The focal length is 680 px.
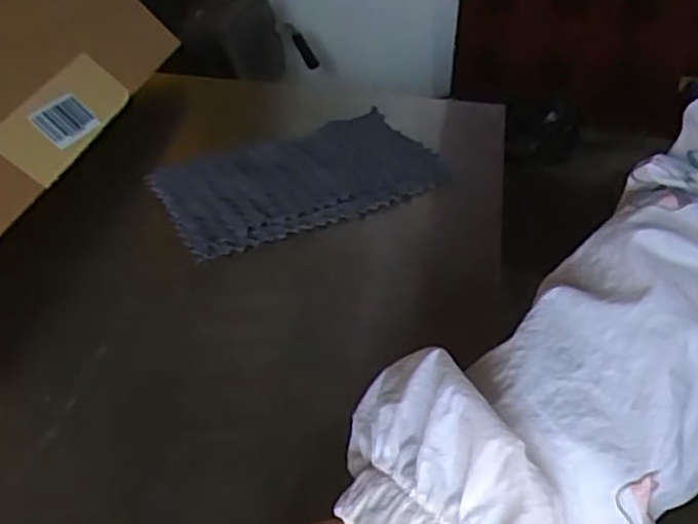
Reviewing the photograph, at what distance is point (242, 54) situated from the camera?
1.031 m

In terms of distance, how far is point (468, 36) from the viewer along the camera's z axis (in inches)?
41.28

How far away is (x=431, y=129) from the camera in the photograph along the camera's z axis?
527 millimetres

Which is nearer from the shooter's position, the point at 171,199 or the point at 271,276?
the point at 271,276

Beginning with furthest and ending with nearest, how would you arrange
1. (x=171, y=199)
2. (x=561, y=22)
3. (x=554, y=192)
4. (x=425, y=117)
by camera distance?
(x=554, y=192) > (x=561, y=22) > (x=425, y=117) > (x=171, y=199)

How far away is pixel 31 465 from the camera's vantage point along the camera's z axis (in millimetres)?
320

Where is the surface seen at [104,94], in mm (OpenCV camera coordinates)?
(-183, -126, 509)

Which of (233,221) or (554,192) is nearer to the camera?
(233,221)

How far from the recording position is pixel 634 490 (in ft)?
0.645

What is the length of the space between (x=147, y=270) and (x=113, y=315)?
0.042 meters

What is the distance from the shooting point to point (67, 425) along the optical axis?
0.334m

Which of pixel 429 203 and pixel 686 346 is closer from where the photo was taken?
pixel 686 346

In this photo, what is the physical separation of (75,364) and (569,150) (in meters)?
1.018

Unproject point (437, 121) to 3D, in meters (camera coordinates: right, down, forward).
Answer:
(0.070, -0.111, 0.536)

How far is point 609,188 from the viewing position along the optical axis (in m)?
1.237

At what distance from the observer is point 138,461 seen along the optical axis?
0.319 m

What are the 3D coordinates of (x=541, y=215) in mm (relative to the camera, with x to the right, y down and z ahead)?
(338, -82, 1194)

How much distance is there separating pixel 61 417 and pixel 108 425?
2.6cm

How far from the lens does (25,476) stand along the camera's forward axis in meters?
0.317

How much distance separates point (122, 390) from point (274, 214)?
0.522ft

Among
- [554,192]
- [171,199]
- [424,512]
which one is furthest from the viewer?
[554,192]

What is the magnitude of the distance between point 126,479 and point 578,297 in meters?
0.216

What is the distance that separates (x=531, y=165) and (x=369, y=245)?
0.807m
